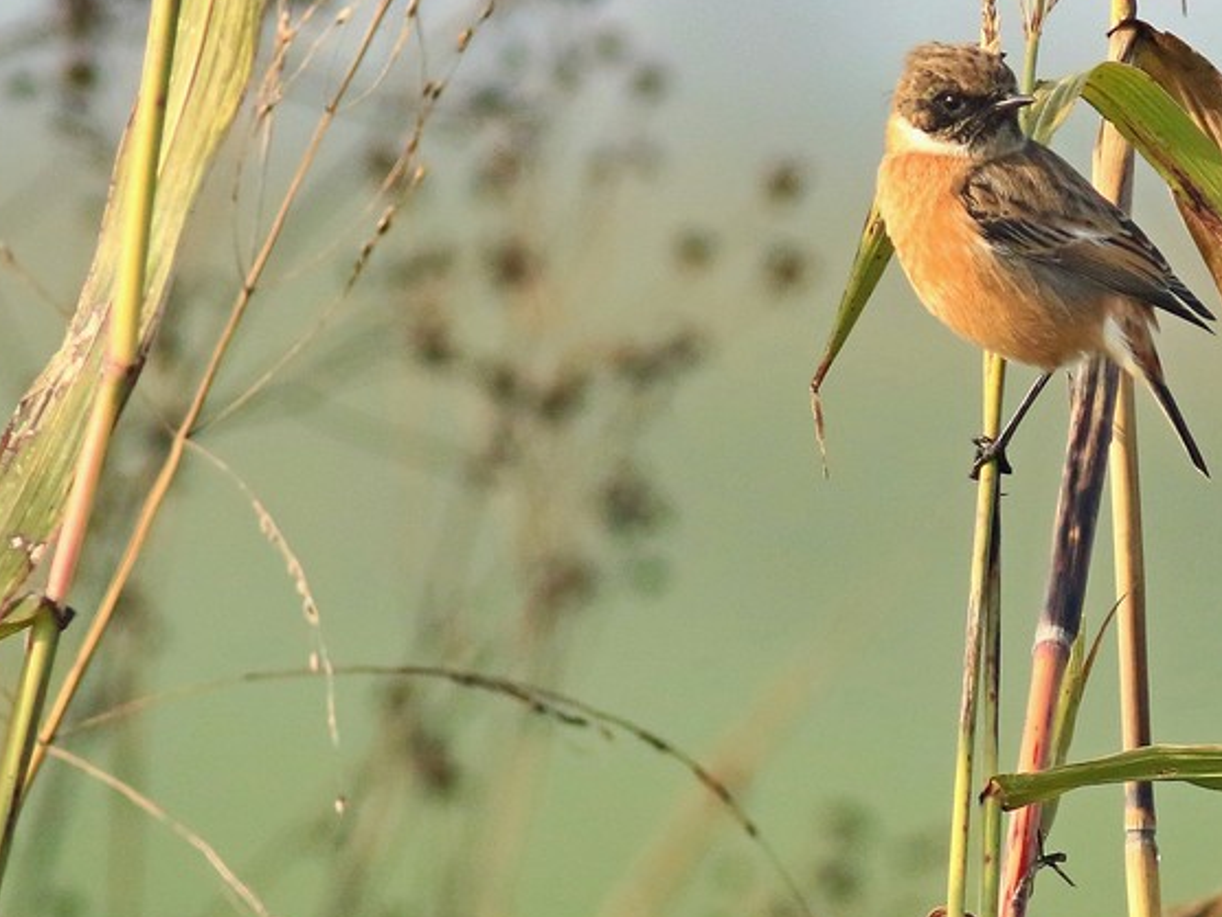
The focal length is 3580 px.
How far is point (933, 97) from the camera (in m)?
0.98
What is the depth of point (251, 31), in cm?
67.8
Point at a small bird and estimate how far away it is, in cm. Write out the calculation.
Location: (1016, 233)
Opposite edges: (900, 82), (1201, 470)
Apparent size = sqrt((1201 - 900)**2 + (470 - 82)**2) = 491 px
Physical size ~ 12.8 cm
Depth = focal length * physical size / apparent size = 3580 * 12.8 / 491 = 93.3 cm
